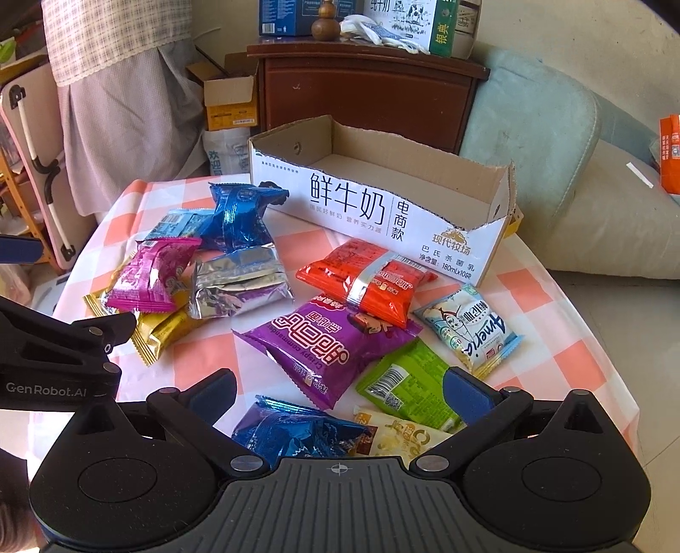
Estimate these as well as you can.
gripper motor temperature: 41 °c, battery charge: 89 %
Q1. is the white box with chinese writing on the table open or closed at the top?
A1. it's open at the top.

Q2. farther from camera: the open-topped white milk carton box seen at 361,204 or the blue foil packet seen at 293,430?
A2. The open-topped white milk carton box

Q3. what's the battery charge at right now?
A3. the battery charge is at 89 %.

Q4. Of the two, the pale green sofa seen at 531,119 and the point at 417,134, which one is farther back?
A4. The point at 417,134

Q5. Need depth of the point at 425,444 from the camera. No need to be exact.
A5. 0.18 m

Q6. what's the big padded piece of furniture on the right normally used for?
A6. sitting or lounging on

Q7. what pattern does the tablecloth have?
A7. pink and white checks

